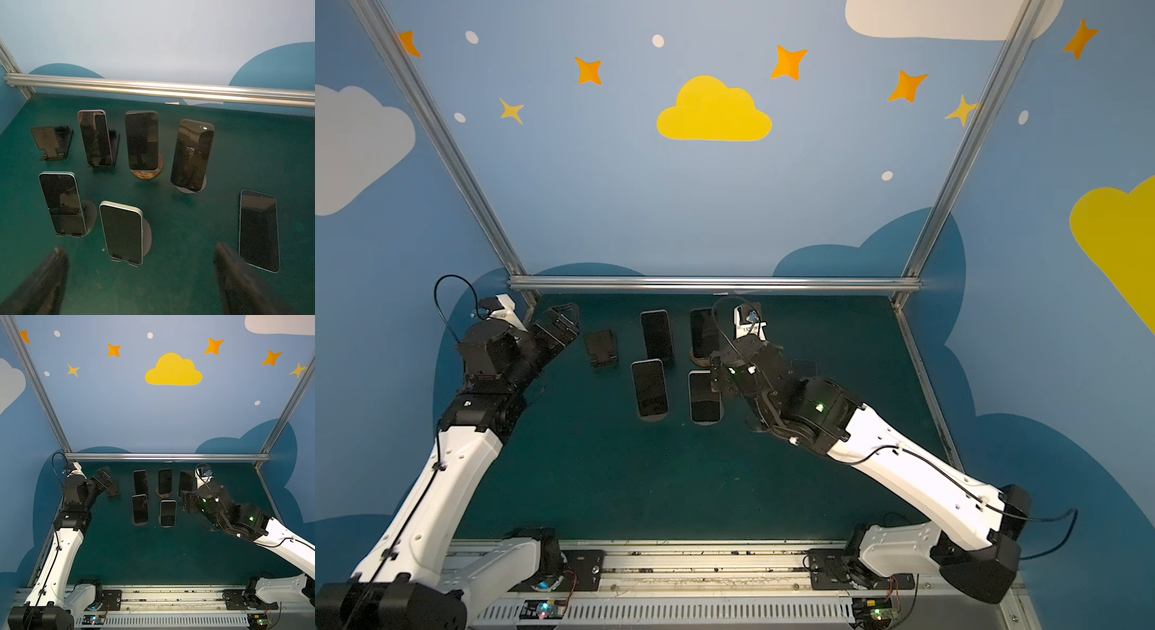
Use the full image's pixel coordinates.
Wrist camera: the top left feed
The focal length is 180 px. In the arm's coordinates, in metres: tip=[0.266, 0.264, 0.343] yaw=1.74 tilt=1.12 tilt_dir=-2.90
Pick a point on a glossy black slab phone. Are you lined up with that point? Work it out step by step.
Glossy black slab phone: pixel (192, 153)
Spot straight below the gripper: (159, 286)
Offset right in the image ≈ 0.091 m
Offset up in the image ≈ 0.212 m
Image right, in the arm's axes = (cos(yaw), sin(yaw)) = (cos(1.74), sin(1.74)) = (-0.168, 0.986)
Image up, in the arm's axes = (-sin(yaw), cos(yaw)) = (-0.986, -0.168)
Move = offset right · image right + offset up · image up = 0.091 · (-0.168, 0.986) + 0.212 · (-0.986, -0.168) = (-0.224, 0.054) m
Goal = tip + move = (0.266, 0.264) + (-0.224, 0.054) = (0.042, 0.318) m
Length of the move = √((-0.224)² + 0.054²) = 0.230 m
Lined up (within 0.02 m)? 0.230 ≥ 0.02, so no
